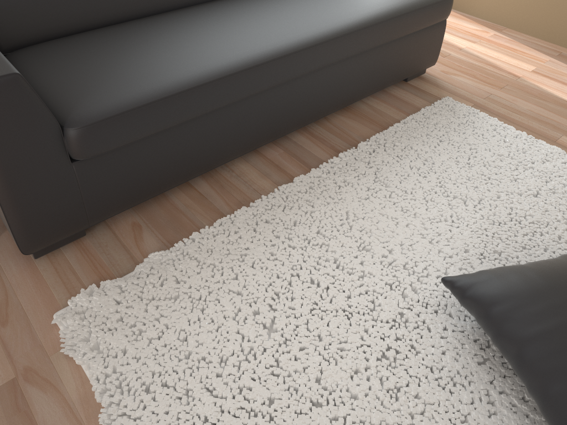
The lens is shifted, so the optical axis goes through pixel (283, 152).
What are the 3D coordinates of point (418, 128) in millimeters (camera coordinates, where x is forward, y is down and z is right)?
(2223, -110, 615)

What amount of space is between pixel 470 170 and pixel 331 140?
1.95 feet

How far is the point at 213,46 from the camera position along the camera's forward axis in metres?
1.79

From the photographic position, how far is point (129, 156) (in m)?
1.58

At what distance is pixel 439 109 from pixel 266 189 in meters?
1.01

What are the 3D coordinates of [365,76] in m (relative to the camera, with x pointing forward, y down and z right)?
(2.28, -0.35, 0.38)

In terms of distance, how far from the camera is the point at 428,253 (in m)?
1.62

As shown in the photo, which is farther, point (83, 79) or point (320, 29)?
point (320, 29)

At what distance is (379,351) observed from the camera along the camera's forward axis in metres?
1.32

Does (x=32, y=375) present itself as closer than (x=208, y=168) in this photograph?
Yes

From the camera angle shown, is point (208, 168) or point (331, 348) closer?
point (331, 348)

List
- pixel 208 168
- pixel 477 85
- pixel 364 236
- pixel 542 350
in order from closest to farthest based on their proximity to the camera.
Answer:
pixel 542 350
pixel 364 236
pixel 208 168
pixel 477 85

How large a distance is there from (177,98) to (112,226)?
0.52 m

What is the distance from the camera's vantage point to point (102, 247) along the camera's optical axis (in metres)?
1.62

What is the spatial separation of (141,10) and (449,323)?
1.60 metres

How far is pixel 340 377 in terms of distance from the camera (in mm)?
1262

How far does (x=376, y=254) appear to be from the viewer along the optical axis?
5.26ft

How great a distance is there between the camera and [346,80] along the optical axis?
2.19 metres

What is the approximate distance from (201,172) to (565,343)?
1259 millimetres

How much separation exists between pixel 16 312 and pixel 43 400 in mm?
306

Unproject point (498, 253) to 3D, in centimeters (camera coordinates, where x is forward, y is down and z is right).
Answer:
(163, 34, 72)

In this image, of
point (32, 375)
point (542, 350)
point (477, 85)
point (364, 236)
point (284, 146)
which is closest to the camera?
point (542, 350)

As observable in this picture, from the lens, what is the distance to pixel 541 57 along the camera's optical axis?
9.73 feet
